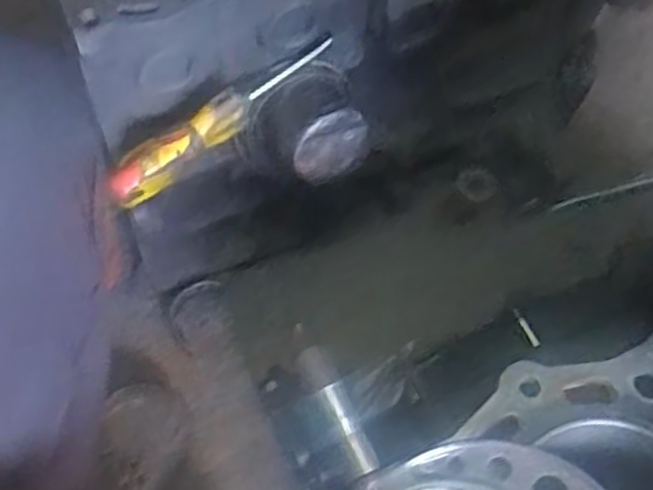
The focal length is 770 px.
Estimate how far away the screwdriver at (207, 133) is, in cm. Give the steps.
Edges: (111, 191), (331, 44)
True size parallel to the image plane ≈ 19.4 cm
Size in the image = √((331 - 111)² + (191 - 44)²) = 265 px
Distance = focal length · true size / size in the image = 770 · 19.4 / 265 = 56.4 cm
